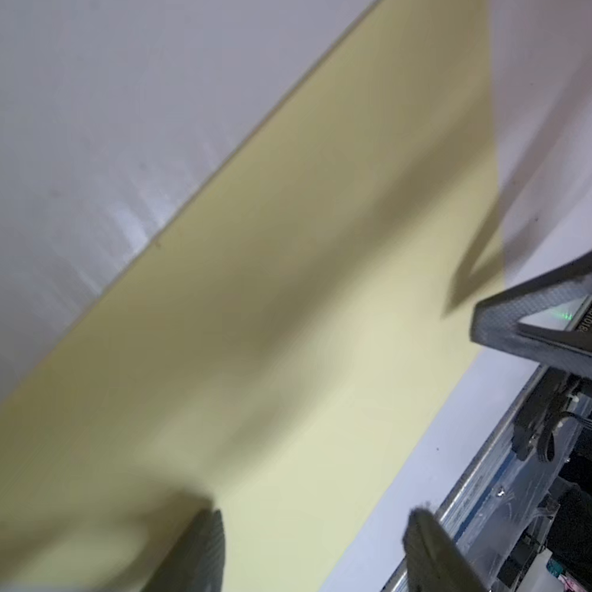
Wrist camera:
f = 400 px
For a straight-on approach to the yellow sheet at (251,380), what lateral and vertical repositioning does the gripper need first? No need to be exact.
left 1 centimetre, then up 3 centimetres
Guess how far the yellow sheet is from the lens. No need to be exact.
approx. 9 centimetres
